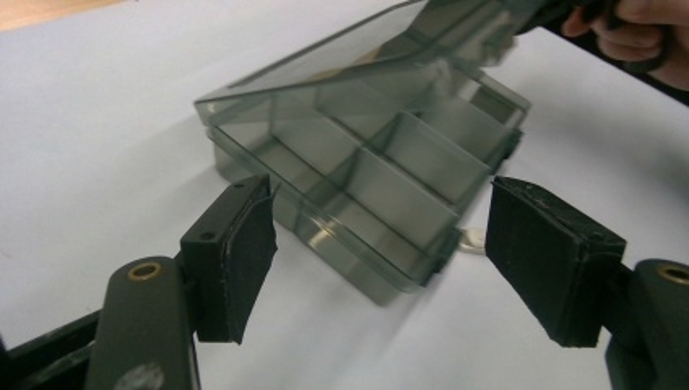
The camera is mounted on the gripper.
**Question:** How far is pixel (460,249) to pixel (356,242) in millimetres? Number only.
**Answer:** 94

**Question:** What's the camera's distance to pixel (153,112) in millimetres? Number only.
**Answer:** 225

**Question:** Can you measure pixel (462,181) to pixel (155,91) in millimetres? Number only.
**Answer:** 211

**Question:** What's the 3D distance pixel (223,290) to pixel (153,112) in millimetres? Number only.
**Answer:** 195

**Question:** Which one's further back, pixel (356,242) or pixel (155,91)?
**Answer:** pixel (155,91)

**Question:** Could you check if pixel (460,249) is closer to the camera than 100 millimetres?
**Answer:** no

